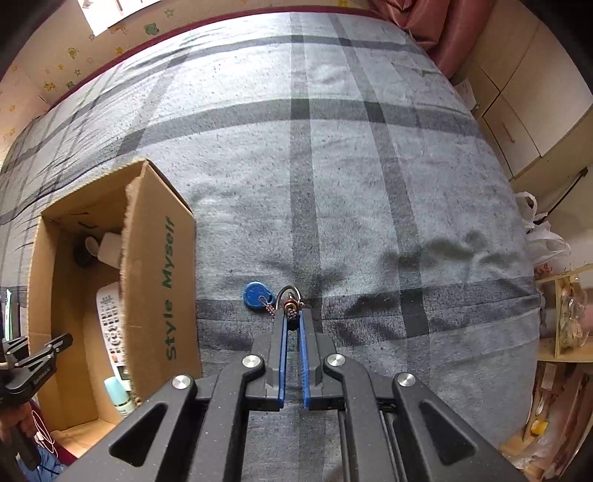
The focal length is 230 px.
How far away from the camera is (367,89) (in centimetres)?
30.1

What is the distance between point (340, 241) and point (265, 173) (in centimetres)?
12.2

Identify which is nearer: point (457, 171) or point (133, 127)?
point (457, 171)

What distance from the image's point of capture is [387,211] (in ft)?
0.796

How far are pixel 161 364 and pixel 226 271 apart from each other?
12.0 cm

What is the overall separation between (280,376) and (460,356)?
0.239 m

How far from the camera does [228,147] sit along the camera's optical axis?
27.8cm

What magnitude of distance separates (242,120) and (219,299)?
255 mm

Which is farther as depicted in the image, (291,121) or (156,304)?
(291,121)

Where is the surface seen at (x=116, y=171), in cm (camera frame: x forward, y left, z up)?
(15.0, 15.8, 7.7)

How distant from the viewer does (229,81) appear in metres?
0.322

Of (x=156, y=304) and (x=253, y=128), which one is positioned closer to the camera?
(x=156, y=304)

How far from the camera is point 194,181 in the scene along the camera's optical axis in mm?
267

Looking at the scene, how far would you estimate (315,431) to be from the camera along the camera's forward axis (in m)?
0.186

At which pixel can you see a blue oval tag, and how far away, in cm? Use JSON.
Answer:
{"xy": [256, 293], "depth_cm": 22.8}

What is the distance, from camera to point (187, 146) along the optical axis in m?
0.285

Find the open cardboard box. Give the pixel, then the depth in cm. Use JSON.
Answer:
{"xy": [159, 267], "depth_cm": 16.8}

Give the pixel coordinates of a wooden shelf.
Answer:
[558,327]

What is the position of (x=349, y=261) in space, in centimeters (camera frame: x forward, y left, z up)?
(23.2, -5.9, -0.4)

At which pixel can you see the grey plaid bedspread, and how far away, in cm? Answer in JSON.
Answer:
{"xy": [371, 185], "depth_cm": 25.3}

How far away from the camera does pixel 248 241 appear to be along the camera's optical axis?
24.5cm

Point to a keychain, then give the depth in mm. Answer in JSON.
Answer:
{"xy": [291, 306], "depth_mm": 133}
